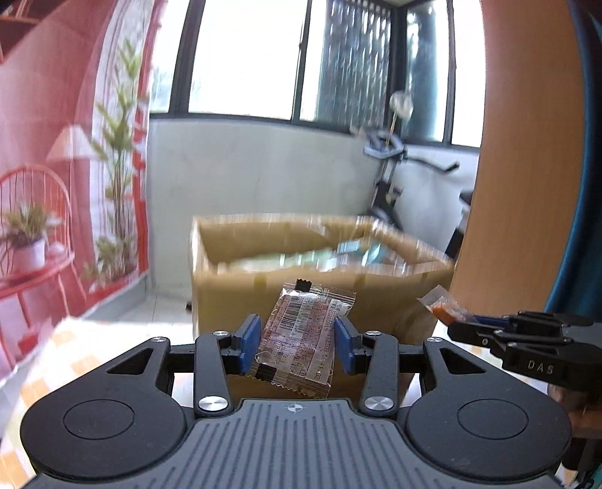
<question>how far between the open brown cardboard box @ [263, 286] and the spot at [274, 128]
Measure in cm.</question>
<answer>Just about 149.0 centimetres.</answer>
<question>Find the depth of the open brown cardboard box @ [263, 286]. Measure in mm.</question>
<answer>Roughly 231 millimetres from the viewpoint.</answer>
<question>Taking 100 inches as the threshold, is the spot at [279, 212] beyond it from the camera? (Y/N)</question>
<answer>N.</answer>
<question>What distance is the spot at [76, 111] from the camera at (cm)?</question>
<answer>The spot at [76, 111] sits about 66.5 centimetres away.</answer>
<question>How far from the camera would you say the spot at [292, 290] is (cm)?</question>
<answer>17.2 centimetres or so.</answer>
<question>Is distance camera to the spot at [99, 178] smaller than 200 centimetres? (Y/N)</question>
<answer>Y.</answer>
